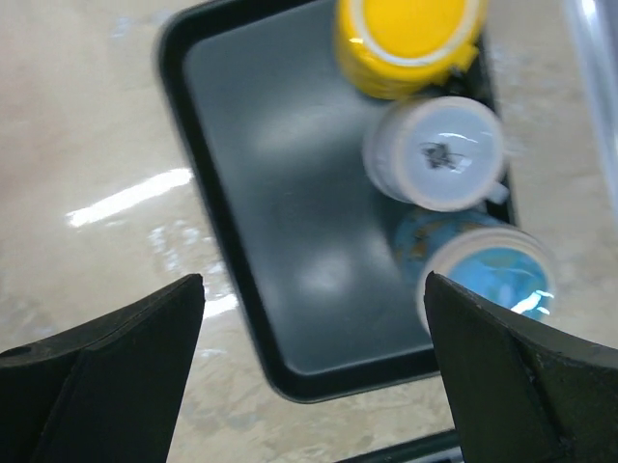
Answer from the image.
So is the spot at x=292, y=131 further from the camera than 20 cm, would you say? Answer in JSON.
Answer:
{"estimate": true}
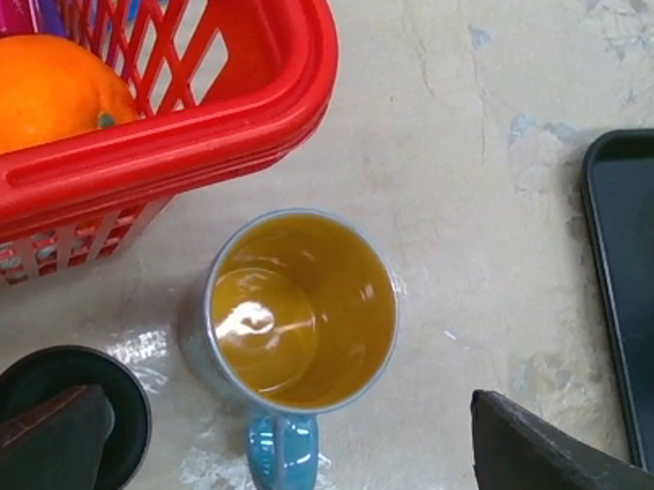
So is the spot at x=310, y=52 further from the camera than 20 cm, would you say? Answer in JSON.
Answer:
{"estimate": false}
